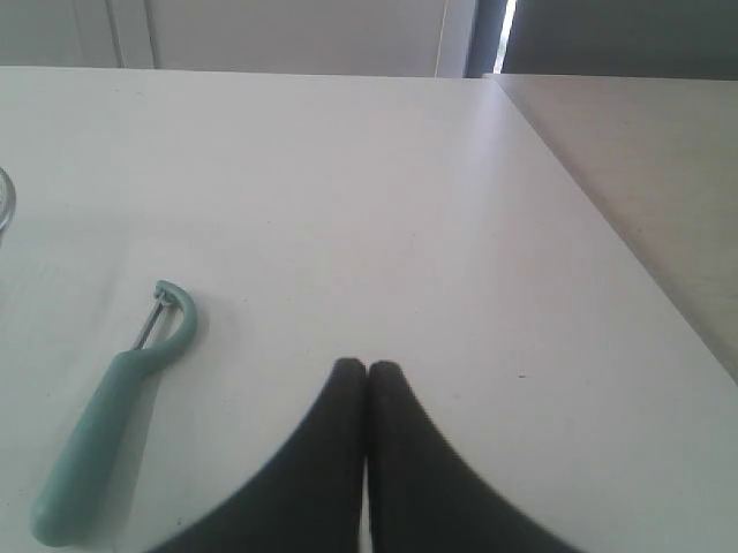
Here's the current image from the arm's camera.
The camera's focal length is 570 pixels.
**Whether the peeler at (110, 418) is to the gripper's right. Yes or no?**
no

**How far is the peeler at (110, 418) beyond where the jaws currently end, along the gripper axis? A rough figure will do.**
12 centimetres

